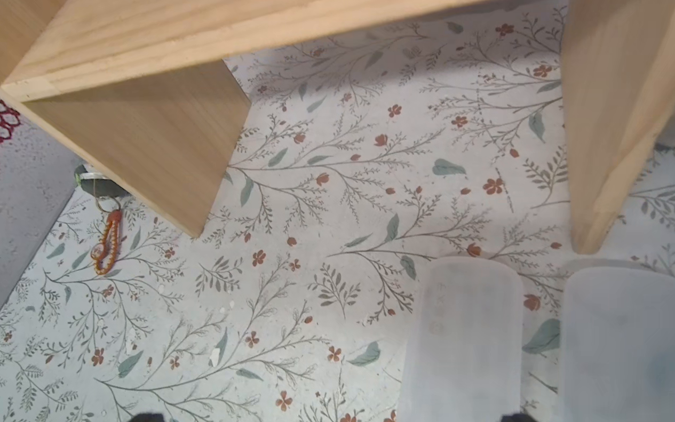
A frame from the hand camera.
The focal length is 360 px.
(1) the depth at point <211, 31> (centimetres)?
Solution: 17.6 centimetres
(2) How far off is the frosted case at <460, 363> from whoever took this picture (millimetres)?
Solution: 254 millimetres
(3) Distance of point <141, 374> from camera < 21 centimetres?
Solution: no
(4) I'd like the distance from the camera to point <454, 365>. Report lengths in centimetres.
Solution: 25.5 centimetres
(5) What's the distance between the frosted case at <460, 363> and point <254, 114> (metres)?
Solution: 0.390 metres
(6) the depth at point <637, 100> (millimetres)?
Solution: 156 millimetres
